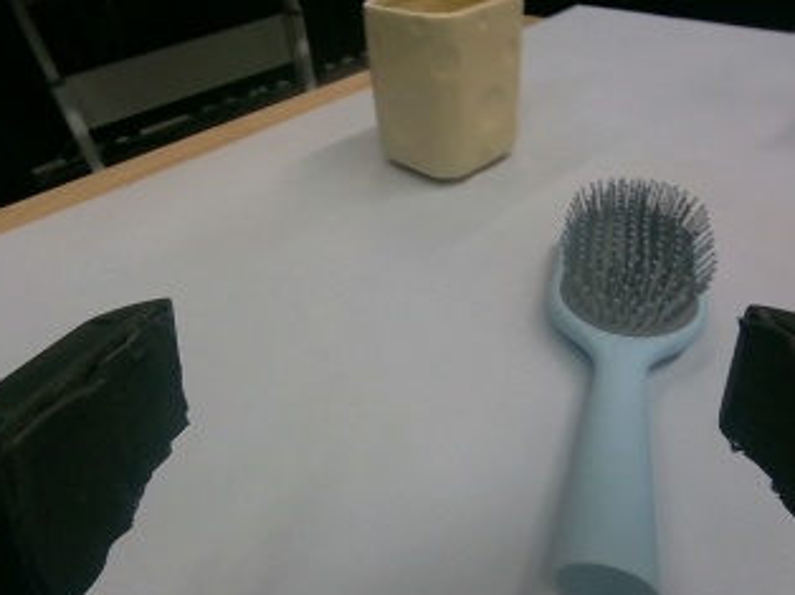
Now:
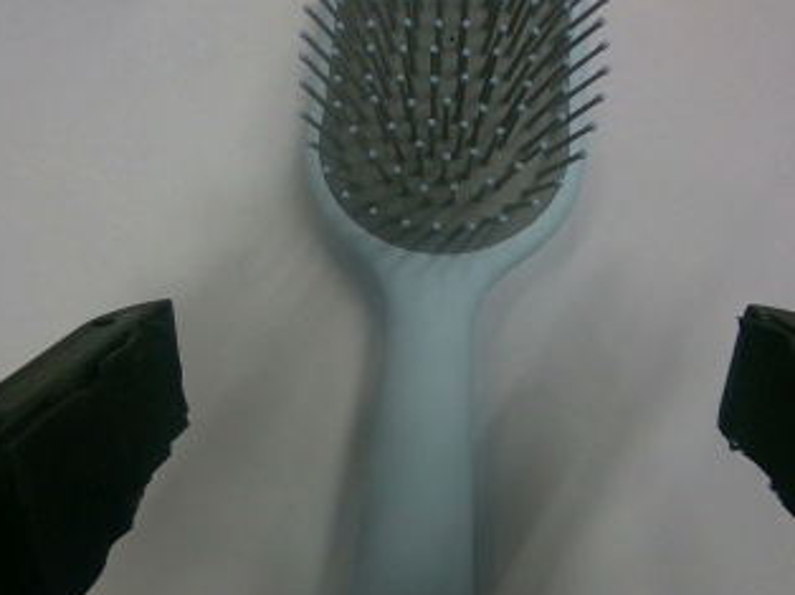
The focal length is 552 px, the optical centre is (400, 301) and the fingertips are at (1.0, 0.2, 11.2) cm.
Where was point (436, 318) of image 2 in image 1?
[625, 366]
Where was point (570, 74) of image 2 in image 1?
[696, 258]
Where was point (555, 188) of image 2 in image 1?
[693, 312]
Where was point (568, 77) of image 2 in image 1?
[694, 258]
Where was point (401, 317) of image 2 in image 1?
[603, 367]
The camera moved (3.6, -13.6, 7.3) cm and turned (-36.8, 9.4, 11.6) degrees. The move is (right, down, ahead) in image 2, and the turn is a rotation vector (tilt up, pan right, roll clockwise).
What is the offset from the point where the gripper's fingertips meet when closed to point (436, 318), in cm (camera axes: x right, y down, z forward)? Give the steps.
Same point in image 1: (625, 366)
Lens distortion: small
Corrected for the turn = (625, 366) rotated by (36.8, -9.4, -11.6) degrees = (521, -56)
Shift in y = -56 - 318 = -374 px
Pixels from centre = -56 - 301 = -357 px
Depth = (focal length * move down - pixels from centre * move ahead) / shift = (552 * (-13.6) - (-357) * 7.3) / (-374) = (-7507.2 - (-2606.1)) / (-374) = -4901.1 / (-374) = 13.1 cm
Right of the camera = (x - centre x) * depth / focal length = (436 - 400) * 13.1 / 552 = 0.9 cm
Down from the camera = (y - centre y) * depth / focal length = (318 - 301) * 13.1 / 552 = 0.4 cm
Offset = (right, down, depth) - fingertips = (0.9, 0.4, 13.1) - (1.0, 0.2, 11.2) = (-0.1, 0.2, 1.9) cm
Between the fingers? no
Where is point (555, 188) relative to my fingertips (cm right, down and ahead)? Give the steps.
Same point in image 1: (693, 312)
Lens distortion: small
Corrected for the turn = (693, 312) rotated by (36.8, -9.4, -11.6) degrees = (597, -146)
Shift in y = -146 - 188 = -334 px
Pixels from centre = -146 - 301 = -447 px
Depth = (focal length * move down - pixels from centre * move ahead) / shift = (552 * (-13.6) - (-447) * 7.3) / (-334) = (-7507.2 - (-3263.1)) / (-334) = -4244.1 / (-334) = 12.7 cm
Right of the camera = (x - centre x) * depth / focal length = (555 - 400) * 12.7 / 552 = 3.6 cm
Down from the camera = (y - centre y) * depth / focal length = (188 - 301) * 12.7 / 552 = -2.6 cm
Offset = (right, down, depth) - fingertips = (3.6, -2.6, 12.7) - (1.0, 0.2, 11.2) = (2.6, -2.8, 1.5) cm
Between the fingers? no
